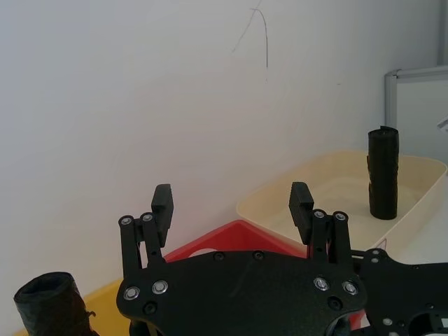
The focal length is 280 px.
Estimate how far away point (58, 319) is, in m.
0.248
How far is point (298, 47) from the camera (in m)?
0.542
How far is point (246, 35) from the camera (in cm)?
45.8
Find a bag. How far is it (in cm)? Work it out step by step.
Position in the image: (383, 171)
Edge pixels: (382, 126), (382, 219)
Apparent size = 219 - 126 = 93 px
True size ≈ 16.9 cm
Distance = focal length * true size / apparent size = 280 * 16.9 / 93 = 50.9 cm
